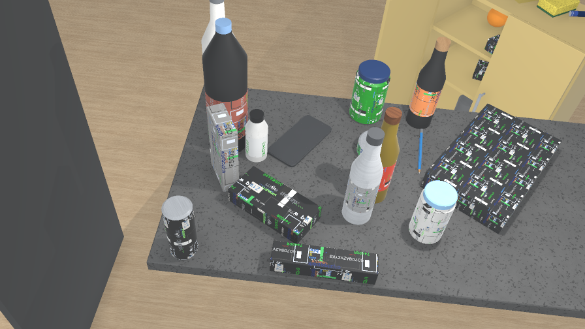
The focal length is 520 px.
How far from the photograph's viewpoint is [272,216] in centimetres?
101.6

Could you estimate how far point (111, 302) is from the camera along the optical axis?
5.713ft

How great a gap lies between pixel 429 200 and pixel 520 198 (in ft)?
0.788

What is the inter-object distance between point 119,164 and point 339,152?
125.2cm

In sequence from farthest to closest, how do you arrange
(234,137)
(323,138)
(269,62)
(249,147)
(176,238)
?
(269,62)
(323,138)
(249,147)
(234,137)
(176,238)

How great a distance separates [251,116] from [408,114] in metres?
0.406

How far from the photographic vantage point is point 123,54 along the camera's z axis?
262.7 centimetres

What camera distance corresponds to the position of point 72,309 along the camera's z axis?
5.009ft

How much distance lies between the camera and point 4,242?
44.37 inches

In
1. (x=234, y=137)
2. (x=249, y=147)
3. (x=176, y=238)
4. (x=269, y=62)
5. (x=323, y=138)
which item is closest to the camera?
(x=176, y=238)

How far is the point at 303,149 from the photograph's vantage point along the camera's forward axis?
1182mm

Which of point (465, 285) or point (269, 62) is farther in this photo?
point (269, 62)

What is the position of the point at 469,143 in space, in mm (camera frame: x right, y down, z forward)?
(392, -46, 1160)

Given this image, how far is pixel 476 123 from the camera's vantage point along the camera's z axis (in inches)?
47.54

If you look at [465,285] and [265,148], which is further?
[265,148]

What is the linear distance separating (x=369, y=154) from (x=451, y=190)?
0.176 metres

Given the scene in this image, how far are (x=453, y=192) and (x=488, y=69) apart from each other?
1.036 m

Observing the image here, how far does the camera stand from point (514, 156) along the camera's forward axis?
114.3 cm

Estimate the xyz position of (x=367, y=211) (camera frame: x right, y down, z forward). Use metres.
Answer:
(0.147, 0.092, 1.032)

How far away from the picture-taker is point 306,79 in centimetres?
257.7

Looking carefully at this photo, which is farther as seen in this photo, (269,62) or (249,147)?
(269,62)

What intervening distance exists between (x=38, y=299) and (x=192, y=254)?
1.899 ft

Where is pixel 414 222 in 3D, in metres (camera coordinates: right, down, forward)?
(0.237, 0.114, 1.021)
